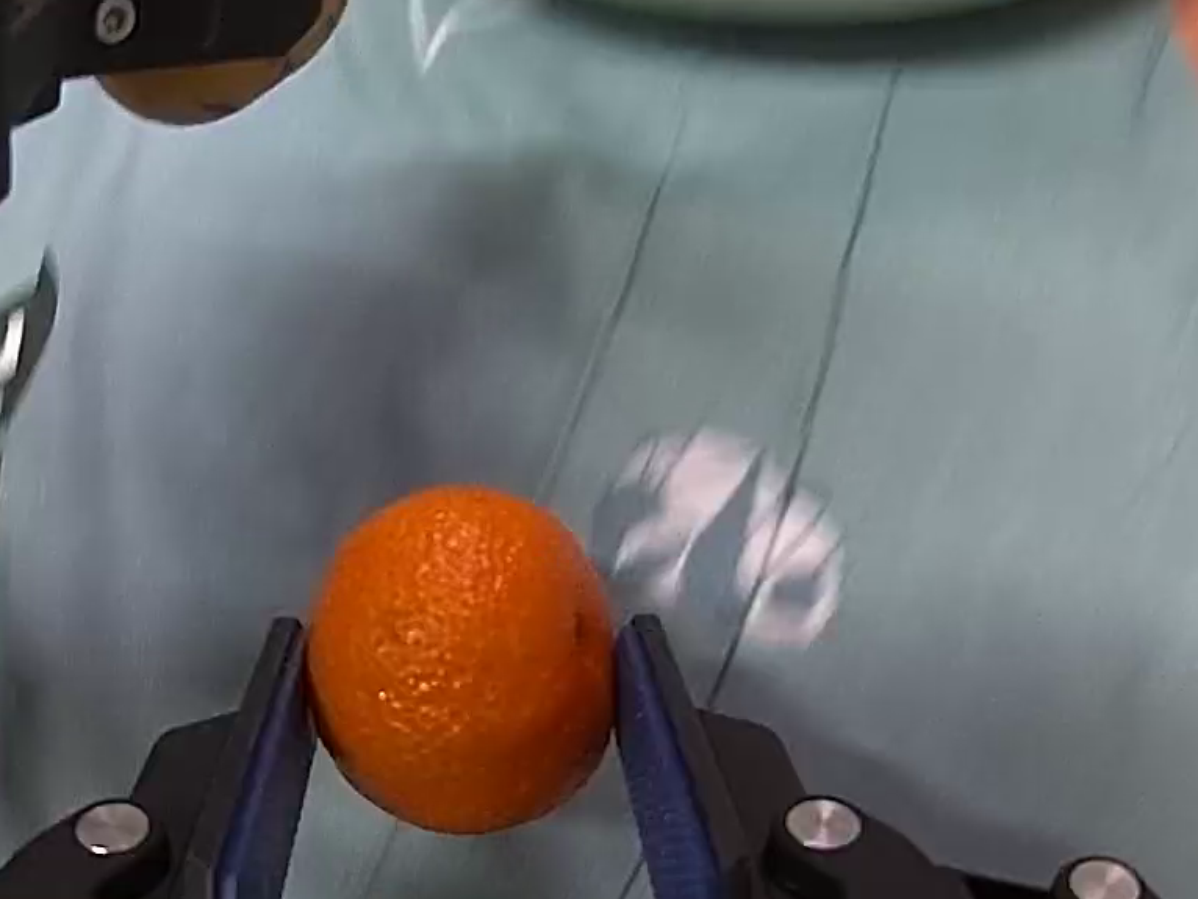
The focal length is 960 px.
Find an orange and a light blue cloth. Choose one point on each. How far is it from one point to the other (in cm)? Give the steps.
Orange: at (463, 662), depth ≈ 10.4 cm
Light blue cloth: at (1001, 449), depth ≈ 15.0 cm
Offset in the image plane ≈ 9.5 cm
Depth offset = 15.0 - 10.4 = 4.6 cm
Distance = √(offset in the image plane² + depth offset²) = √(9.5² + 4.6²) = 10.6 cm
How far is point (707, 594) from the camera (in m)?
0.160
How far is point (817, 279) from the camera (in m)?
0.176
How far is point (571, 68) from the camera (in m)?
0.223
